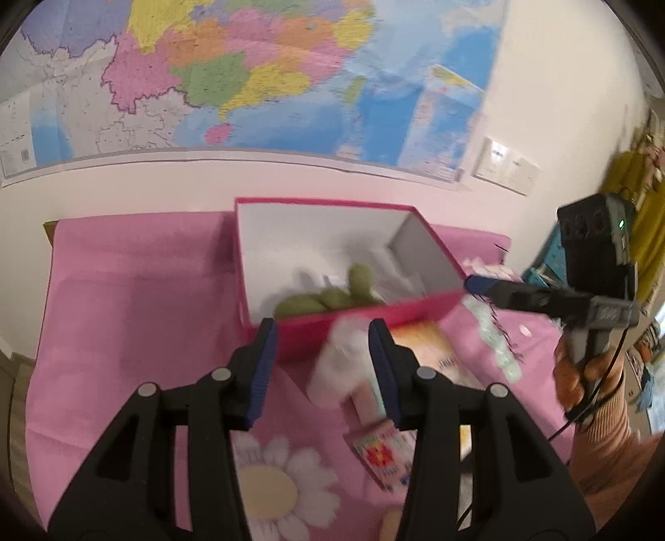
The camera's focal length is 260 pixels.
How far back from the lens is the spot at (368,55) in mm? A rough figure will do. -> 248 millimeters
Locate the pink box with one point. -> (299,337)
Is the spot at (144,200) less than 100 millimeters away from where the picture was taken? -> No
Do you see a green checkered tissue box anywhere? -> No
